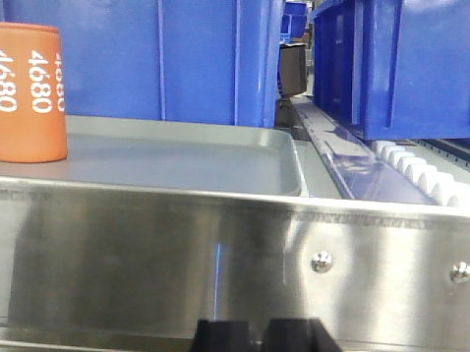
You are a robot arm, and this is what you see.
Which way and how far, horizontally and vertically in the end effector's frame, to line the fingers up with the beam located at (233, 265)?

8 millimetres left, 22 millimetres down

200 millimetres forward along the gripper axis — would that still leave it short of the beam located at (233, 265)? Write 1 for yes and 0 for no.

0

